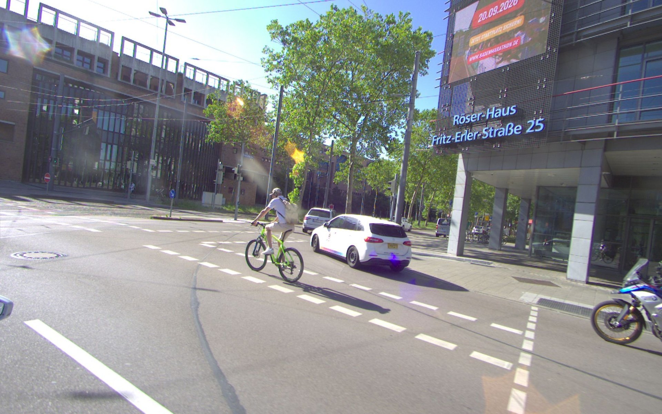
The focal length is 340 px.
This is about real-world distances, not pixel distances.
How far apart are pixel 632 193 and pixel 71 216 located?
78.8 ft

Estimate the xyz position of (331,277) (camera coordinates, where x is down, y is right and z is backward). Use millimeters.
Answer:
(1419, -19, -8247)

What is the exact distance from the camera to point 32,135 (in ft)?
130

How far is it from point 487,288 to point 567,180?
8.51m

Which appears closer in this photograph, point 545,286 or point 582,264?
point 545,286

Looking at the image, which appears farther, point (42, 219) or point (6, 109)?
point (6, 109)

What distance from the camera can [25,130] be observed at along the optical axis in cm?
3879

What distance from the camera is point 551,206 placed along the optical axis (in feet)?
68.3

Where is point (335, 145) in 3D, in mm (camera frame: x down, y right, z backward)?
(-7047, 350, -35201)

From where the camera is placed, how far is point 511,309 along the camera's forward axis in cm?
742

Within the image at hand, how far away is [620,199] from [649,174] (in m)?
5.19

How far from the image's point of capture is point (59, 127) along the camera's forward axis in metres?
35.0

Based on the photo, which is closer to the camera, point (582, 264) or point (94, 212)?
point (582, 264)

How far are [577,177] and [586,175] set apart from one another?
2.34 metres

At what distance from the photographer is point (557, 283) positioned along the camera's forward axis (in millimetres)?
11482

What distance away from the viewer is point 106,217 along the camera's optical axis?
14.6 meters

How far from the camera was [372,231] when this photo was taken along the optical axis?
31.5 feet

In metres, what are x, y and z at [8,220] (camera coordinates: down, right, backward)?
(0.12, -10.02, -10.52)

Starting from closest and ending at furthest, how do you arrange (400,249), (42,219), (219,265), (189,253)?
(219,265)
(189,253)
(400,249)
(42,219)

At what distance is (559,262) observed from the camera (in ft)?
55.1

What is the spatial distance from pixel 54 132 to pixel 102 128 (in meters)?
7.90

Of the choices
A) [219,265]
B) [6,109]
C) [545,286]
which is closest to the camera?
[219,265]

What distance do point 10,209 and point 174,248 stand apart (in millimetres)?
9590
